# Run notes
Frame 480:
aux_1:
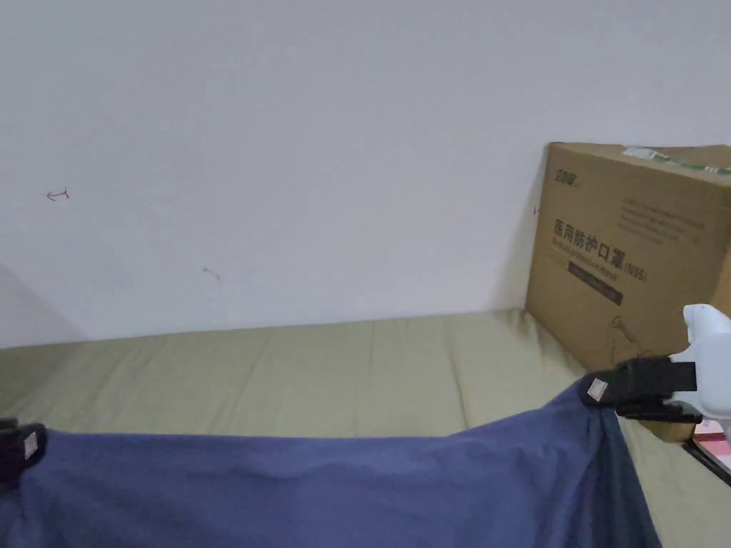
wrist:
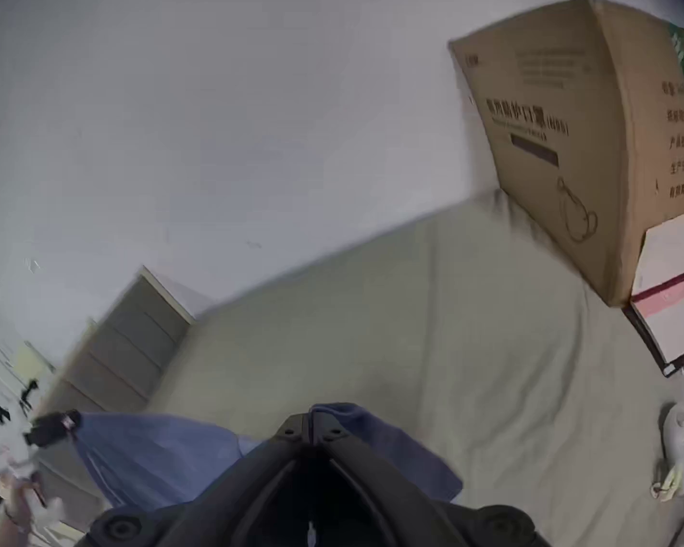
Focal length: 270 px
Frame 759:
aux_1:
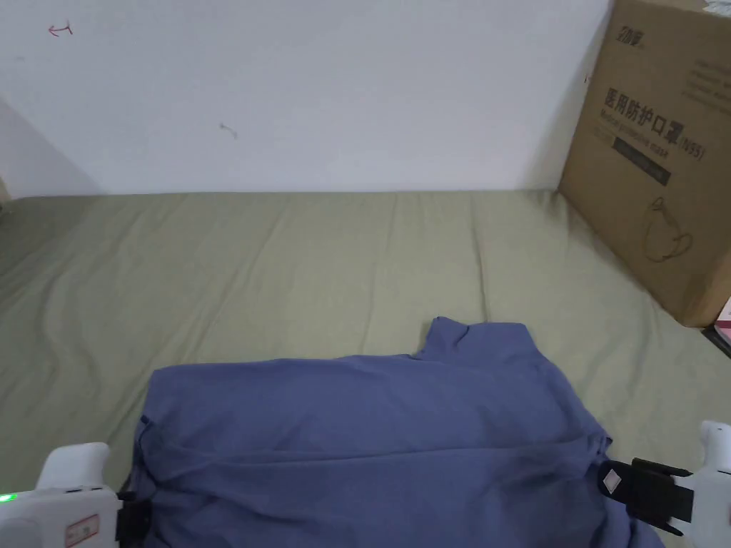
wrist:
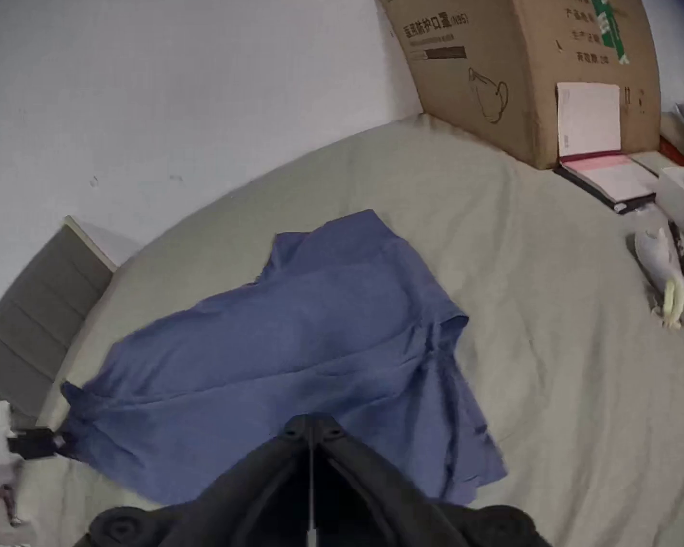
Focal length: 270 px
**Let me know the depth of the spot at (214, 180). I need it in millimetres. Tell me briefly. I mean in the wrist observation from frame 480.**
Roughly 886 millimetres.

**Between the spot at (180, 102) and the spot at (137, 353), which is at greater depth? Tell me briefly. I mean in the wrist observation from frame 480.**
The more distant is the spot at (137, 353).

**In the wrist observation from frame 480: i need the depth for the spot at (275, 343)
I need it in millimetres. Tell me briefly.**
Depth: 744 millimetres.

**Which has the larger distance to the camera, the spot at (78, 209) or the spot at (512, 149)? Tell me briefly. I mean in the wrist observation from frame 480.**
It's the spot at (78, 209).

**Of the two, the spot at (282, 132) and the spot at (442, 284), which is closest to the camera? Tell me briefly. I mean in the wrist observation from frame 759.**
The spot at (442, 284) is closer to the camera.

